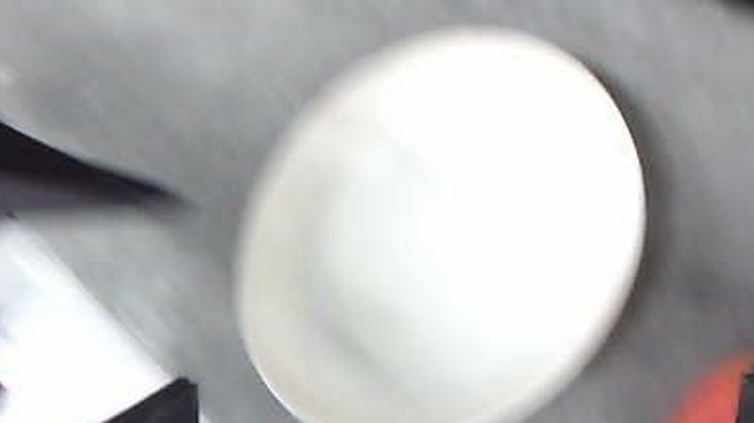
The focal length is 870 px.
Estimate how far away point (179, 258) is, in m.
0.489
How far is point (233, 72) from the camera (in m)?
0.536
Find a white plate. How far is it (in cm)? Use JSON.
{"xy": [441, 243], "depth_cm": 41.5}
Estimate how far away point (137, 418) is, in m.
0.108
